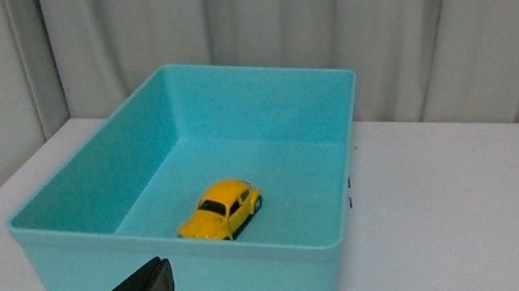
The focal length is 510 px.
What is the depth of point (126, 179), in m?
0.511
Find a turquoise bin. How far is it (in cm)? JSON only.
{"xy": [201, 125], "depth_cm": 63.5}
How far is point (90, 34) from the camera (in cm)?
60.7
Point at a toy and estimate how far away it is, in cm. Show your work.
Position in the image: (229, 203)
Edge pixels: (200, 200), (242, 228)
Span in the image = √((242 - 200)² + (228 - 200)²) = 50 px
Real span ≈ 4.8 cm
Distance from the camera = focal length · real span / span in the image = 510 · 4.8 / 50 = 49.0 cm
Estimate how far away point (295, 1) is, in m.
0.599
